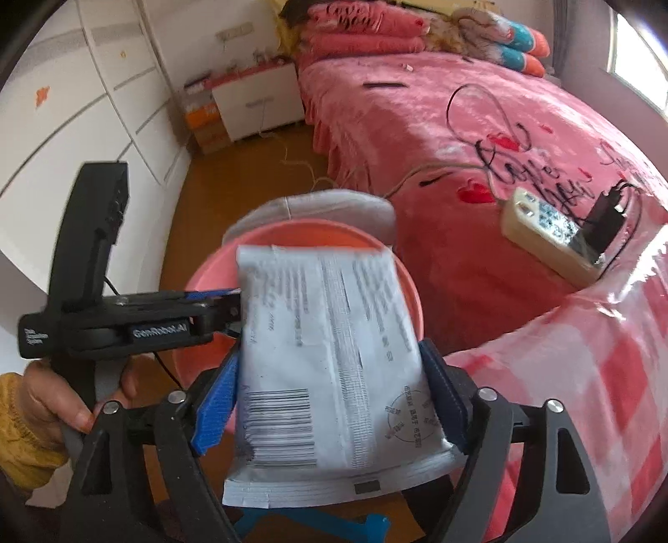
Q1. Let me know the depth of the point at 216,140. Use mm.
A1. about 1385 mm

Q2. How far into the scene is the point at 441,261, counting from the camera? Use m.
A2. about 0.321 m

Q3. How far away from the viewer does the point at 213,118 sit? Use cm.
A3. about 125.7 cm

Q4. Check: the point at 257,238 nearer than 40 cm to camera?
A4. yes

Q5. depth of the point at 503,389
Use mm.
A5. about 98 mm

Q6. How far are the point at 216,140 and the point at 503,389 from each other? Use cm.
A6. about 182.0 cm

